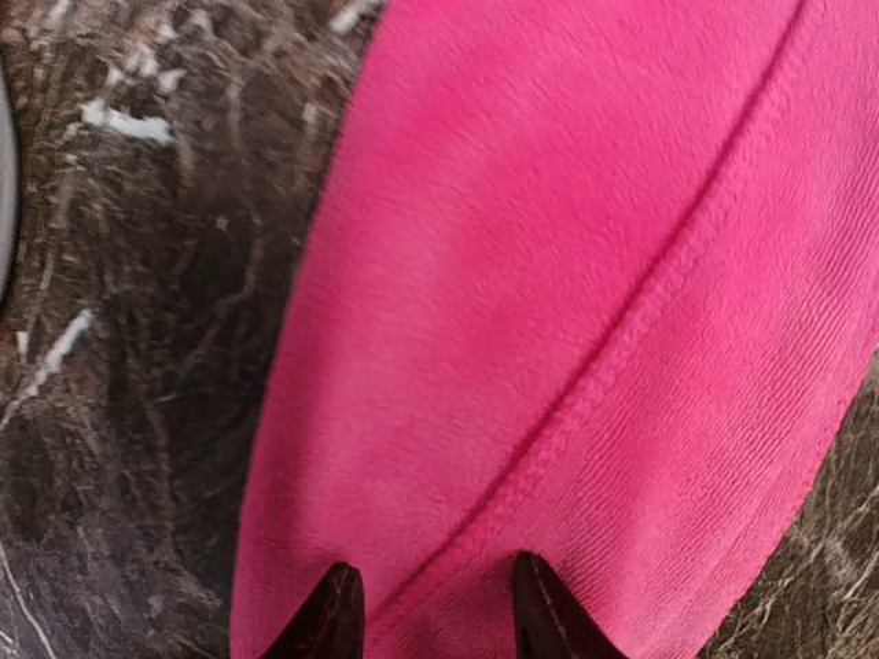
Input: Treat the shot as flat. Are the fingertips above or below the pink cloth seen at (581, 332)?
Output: below
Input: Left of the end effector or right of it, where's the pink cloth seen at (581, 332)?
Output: right
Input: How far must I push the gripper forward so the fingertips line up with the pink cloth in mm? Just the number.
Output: 16
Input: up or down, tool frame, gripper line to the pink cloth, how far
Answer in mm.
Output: 52 up
